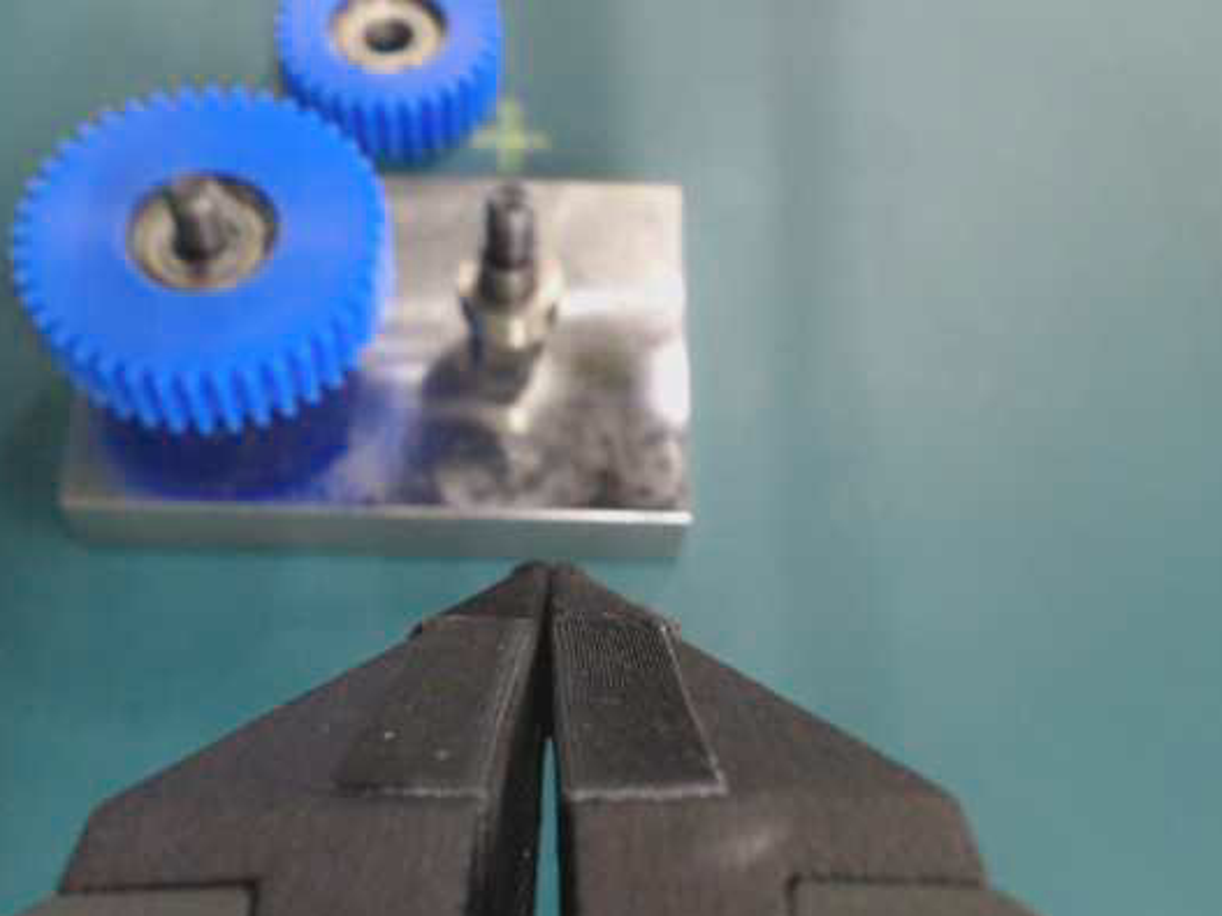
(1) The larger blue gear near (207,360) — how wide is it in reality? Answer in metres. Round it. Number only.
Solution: 0.08
